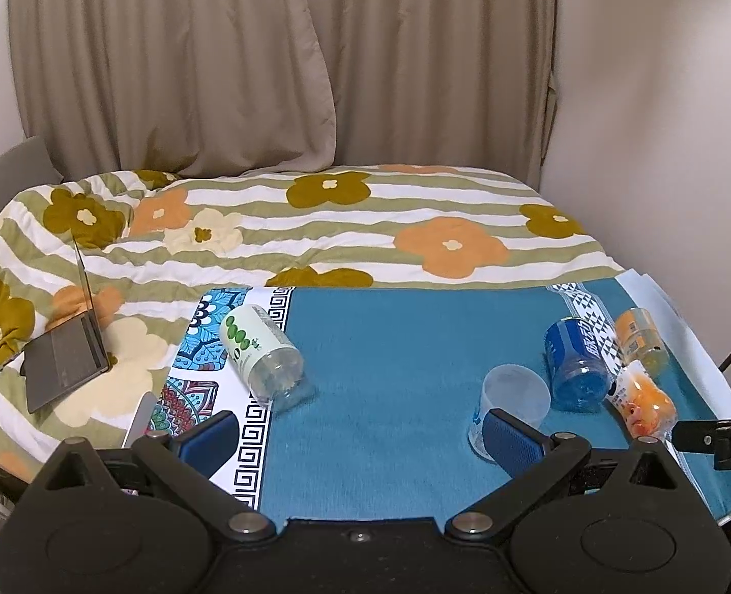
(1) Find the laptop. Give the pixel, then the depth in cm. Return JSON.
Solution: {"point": [65, 351], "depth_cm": 64.1}
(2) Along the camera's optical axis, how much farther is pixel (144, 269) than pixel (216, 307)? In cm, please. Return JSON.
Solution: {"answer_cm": 39.8}
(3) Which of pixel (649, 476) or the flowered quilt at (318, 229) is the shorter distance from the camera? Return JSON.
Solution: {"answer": "pixel (649, 476)"}
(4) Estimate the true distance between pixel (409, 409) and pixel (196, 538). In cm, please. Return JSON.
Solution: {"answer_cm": 33.2}
